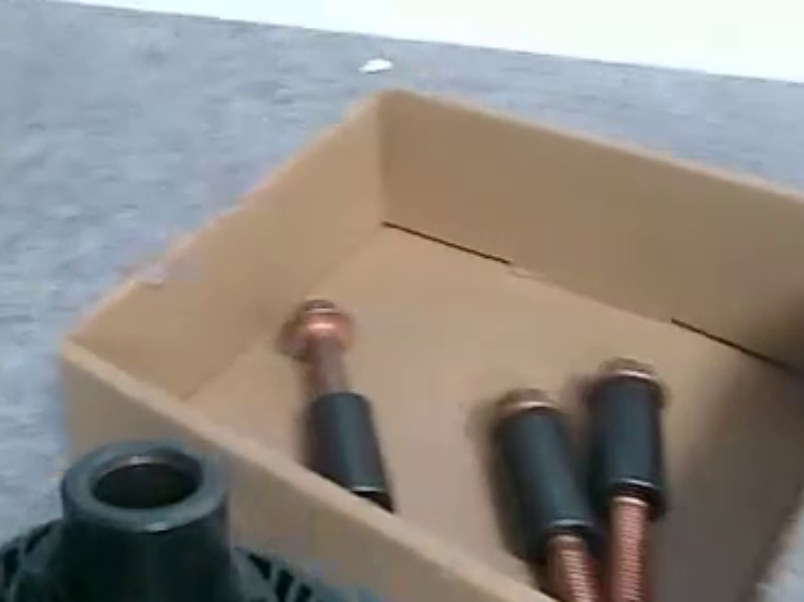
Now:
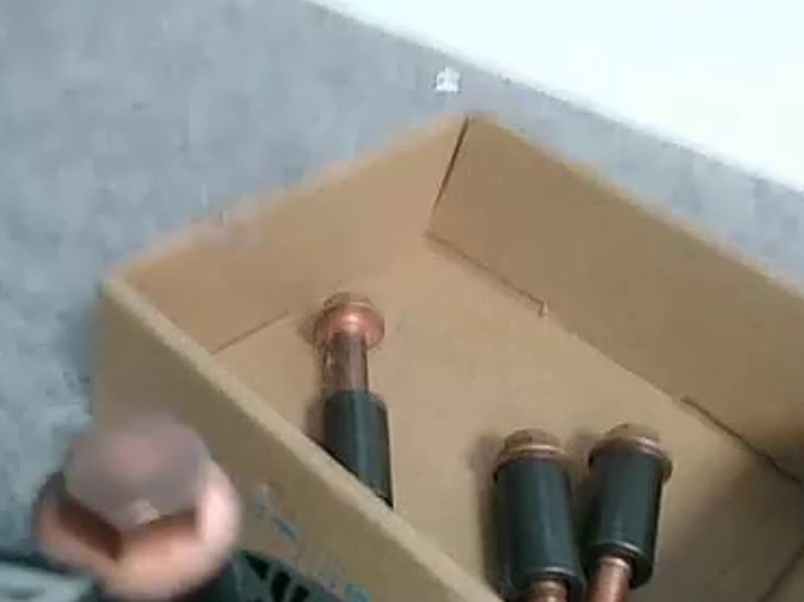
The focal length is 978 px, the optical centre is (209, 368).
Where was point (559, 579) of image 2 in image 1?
[572, 530]
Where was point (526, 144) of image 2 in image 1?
[449, 110]
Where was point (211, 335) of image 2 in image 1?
[186, 373]
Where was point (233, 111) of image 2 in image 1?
[173, 149]
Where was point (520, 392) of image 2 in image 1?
[504, 352]
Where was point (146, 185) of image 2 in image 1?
[102, 243]
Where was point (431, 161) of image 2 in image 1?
[363, 150]
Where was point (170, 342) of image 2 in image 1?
[129, 394]
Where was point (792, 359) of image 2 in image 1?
[761, 253]
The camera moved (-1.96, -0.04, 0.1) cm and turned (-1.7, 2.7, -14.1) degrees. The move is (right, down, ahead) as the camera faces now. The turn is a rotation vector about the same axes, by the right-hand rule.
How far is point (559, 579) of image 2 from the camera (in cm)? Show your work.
Same point in image 1: (572, 530)
Lens distortion: small
Without the rotation = (572, 530) rotated by (1.7, -2.7, 14.1) degrees = (474, 574)
Parallax in x = 474 - 559 = -85 px
Pixels from centre = 474 - 209 = 265 px
Depth = (focal length * move right - pixels from centre * move ahead) / parallax = (978 * (-1.96) - 265 * 0.1) / (-85) = (-1916.88 - 26.5) / (-85) = -1943.38 / (-85) = 22.9 cm
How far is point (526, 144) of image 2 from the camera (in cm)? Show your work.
Same point in image 1: (449, 110)
Lens distortion: small
Without the rotation = (449, 110) rotated by (1.7, -2.7, 14.1) degrees = (461, 143)
Parallax in x = 461 - 526 = -65 px
Pixels from centre = 461 - 209 = 252 px
Depth = (focal length * move right - pixels from centre * move ahead) / parallax = (978 * (-1.96) - 252 * 0.1) / (-65) = (-1916.88 - 25.2) / (-65) = -1942.08 / (-65) = 29.9 cm
